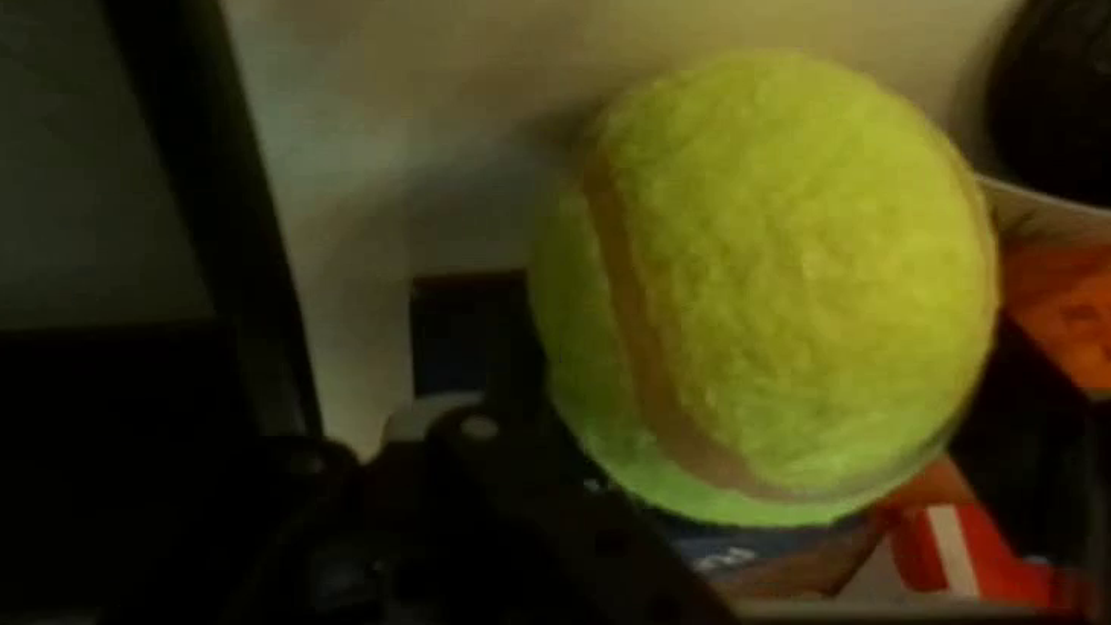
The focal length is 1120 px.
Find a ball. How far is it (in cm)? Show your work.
Pixel: (761, 262)
Edge pixels: (562, 192), (969, 395)
Apparent size = sqrt((969 - 562)^2 + (395 - 192)^2) = 455 px
Actual size: about 5.5 cm
Depth = focal length * actual size / apparent size = 1120 * 5.5 / 455 = 13.5 cm
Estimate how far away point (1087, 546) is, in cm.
9.8
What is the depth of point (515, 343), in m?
0.147
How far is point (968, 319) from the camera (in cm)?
13.1
